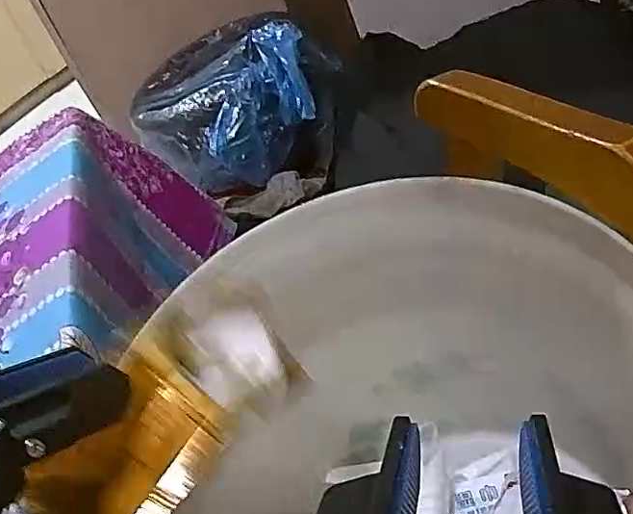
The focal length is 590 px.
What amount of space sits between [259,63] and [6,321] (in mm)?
733

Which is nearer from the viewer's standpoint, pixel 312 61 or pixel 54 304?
pixel 54 304

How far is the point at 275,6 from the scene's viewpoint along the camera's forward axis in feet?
4.478

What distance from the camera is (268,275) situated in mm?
269

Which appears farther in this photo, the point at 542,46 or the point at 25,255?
the point at 542,46

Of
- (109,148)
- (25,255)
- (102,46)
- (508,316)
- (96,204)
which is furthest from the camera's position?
(102,46)

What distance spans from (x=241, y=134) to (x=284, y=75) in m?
0.125

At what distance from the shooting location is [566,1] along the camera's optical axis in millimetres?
1117

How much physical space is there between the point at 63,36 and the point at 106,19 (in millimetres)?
109

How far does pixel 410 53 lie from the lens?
1.196m

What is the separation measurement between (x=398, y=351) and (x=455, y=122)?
12.8cm

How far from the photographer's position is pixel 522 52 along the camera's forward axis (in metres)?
1.036

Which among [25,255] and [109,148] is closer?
[25,255]

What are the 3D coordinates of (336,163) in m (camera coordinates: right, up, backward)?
(0.032, 0.165, -1.043)

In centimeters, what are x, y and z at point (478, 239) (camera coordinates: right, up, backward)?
(6.7, 0.8, -24.0)

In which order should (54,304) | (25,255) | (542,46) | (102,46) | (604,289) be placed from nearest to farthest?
(604,289)
(54,304)
(25,255)
(542,46)
(102,46)

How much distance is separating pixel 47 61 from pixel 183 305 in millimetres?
2887

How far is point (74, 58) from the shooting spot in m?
1.262

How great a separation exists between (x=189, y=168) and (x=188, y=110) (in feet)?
0.352

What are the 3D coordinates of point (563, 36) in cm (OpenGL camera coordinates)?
(46.1, 44.3, -103.1)

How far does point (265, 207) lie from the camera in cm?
112.1

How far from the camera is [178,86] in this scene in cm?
111.8

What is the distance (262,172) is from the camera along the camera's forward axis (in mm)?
1100
